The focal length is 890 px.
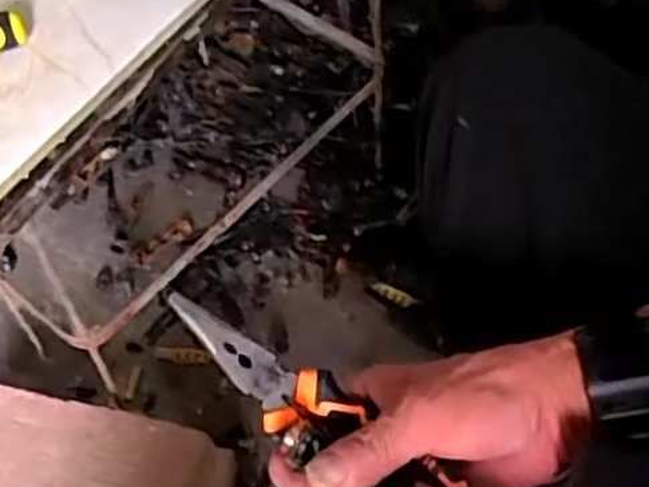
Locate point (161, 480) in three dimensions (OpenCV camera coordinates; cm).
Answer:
(-13.2, 19.2, 71.3)

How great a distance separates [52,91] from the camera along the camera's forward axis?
503mm

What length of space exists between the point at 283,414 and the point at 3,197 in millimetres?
198

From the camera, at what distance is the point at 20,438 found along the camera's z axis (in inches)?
29.46

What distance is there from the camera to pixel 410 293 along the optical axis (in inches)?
34.97

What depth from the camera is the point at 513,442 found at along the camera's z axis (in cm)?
37.8

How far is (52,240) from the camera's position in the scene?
0.963 metres

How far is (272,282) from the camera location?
92.2 cm

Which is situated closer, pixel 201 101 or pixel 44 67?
pixel 44 67

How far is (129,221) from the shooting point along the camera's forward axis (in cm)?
97.0

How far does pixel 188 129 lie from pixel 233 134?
0.177 feet

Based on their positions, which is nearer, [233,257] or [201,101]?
[233,257]

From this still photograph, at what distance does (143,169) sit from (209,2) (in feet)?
1.589

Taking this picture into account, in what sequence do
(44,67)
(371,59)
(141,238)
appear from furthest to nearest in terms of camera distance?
(141,238) > (371,59) > (44,67)

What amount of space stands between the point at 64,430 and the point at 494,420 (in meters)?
0.482

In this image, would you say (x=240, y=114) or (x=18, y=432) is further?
(x=240, y=114)

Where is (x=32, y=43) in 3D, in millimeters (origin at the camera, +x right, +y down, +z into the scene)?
(-173, -119, 527)

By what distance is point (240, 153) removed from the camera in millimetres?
1003

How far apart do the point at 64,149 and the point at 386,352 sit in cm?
47.6

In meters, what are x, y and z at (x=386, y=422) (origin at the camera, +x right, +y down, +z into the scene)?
(0.026, 0.074, 0.368)

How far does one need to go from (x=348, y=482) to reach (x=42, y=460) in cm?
45.6

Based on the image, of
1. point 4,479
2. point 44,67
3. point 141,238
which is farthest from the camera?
point 141,238

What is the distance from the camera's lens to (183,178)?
99.7 centimetres
